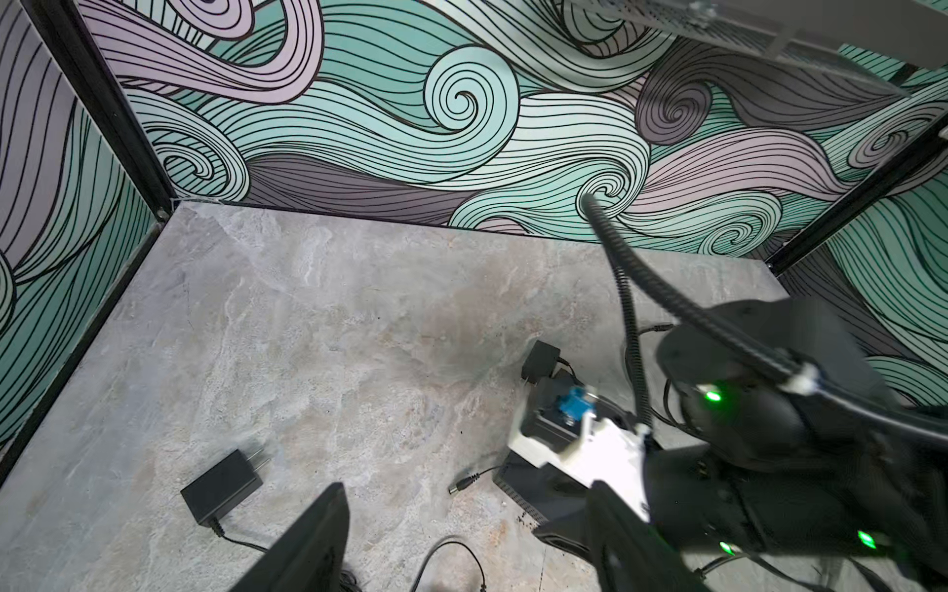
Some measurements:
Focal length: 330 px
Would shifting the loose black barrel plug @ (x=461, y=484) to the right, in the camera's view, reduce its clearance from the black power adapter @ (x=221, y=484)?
no
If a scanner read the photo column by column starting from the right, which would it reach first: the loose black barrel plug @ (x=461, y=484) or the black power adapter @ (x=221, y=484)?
the loose black barrel plug
